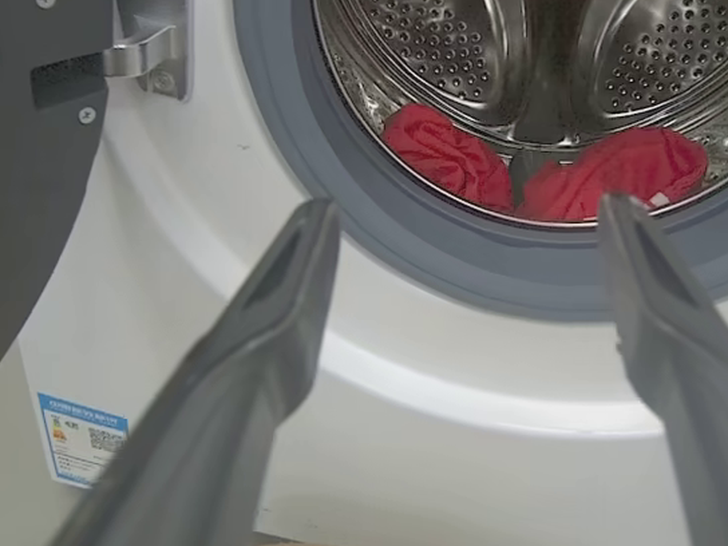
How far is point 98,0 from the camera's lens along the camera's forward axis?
0.283 metres

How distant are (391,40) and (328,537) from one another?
0.493 metres

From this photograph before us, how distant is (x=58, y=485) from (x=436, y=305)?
0.405 m

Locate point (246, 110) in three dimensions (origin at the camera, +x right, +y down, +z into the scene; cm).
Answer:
(-6.2, -8.7, 36.0)

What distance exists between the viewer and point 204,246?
41.4 centimetres

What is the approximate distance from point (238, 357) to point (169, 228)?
13.10 inches

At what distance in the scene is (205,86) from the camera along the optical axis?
0.357 meters

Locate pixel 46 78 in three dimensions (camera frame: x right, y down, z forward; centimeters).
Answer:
(-13.2, -8.2, 29.2)

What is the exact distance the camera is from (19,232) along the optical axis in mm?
316

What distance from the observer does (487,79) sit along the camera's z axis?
710mm

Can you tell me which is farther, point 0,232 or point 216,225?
point 216,225

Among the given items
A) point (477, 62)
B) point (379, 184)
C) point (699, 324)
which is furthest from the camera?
point (477, 62)

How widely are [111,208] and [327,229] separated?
0.326 metres

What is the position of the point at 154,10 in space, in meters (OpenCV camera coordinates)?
(-0.103, -0.129, 0.329)

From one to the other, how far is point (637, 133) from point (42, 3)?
41.1cm

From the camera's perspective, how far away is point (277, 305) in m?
0.092

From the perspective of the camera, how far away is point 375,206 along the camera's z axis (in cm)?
38.1

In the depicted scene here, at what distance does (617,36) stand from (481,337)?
412mm

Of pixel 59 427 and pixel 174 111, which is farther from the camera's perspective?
pixel 59 427

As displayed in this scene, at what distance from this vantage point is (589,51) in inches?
25.86

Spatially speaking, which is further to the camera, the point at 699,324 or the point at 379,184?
the point at 379,184

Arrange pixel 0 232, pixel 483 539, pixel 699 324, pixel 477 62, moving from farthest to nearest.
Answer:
pixel 477 62 → pixel 483 539 → pixel 0 232 → pixel 699 324

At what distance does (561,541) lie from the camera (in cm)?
50.9
